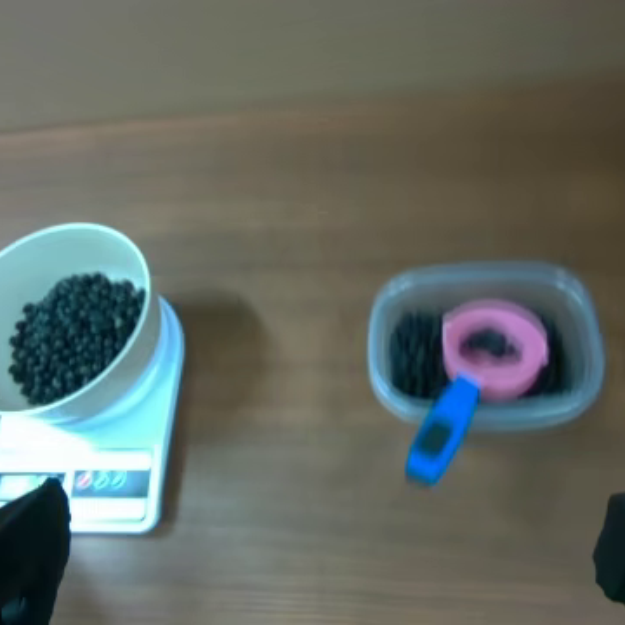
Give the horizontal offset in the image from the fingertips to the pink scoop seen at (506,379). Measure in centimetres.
Right 11.0 cm
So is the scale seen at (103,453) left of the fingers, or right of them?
Left
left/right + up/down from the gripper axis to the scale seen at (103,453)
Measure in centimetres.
Left 19.5 cm, down 22.1 cm
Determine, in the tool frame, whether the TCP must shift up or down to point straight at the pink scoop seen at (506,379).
Down
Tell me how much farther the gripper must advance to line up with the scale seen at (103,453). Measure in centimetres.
Roughly 29.0 cm
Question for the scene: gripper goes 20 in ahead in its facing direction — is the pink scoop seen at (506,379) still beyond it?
No
